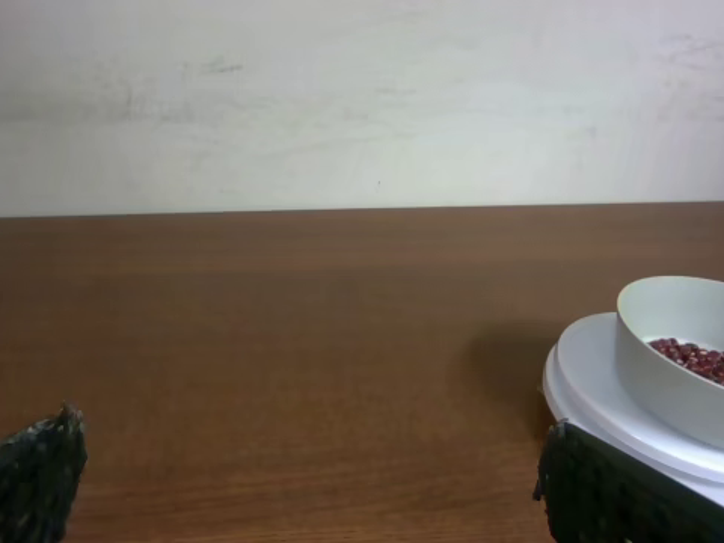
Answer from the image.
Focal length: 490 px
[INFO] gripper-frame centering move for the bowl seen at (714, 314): 25.8 cm right; 9.2 cm down
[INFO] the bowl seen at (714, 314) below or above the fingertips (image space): above
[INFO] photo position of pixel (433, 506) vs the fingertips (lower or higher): lower
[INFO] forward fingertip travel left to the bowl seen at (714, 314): 20.3 cm
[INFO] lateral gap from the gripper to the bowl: 25.8 cm right
